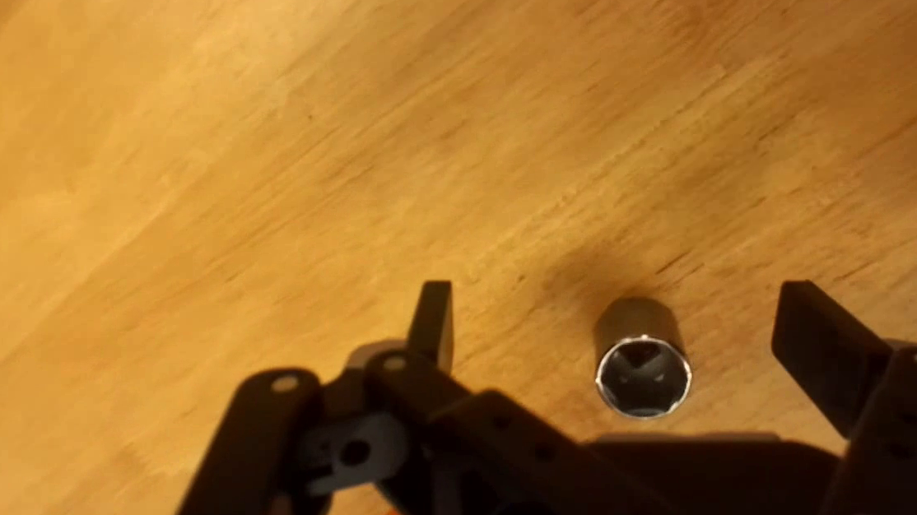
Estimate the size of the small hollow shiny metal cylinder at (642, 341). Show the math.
Physical size: about 3.7 cm
Edge pixels: (642, 297), (644, 418)
Apparent size = sqrt((644 - 642)^2 + (418 - 297)^2) = 121 px
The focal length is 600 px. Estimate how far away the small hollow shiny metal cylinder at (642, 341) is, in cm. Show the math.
Depth = focal length * physical size / apparent size = 600 * 3.7 / 121 = 18.3 cm
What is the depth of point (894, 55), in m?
0.166
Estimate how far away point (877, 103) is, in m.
0.170
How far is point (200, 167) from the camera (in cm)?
20.5
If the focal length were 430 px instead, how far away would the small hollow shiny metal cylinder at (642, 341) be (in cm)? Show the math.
Depth = focal length * physical size / apparent size = 430 * 3.7 / 121 = 13.1 cm
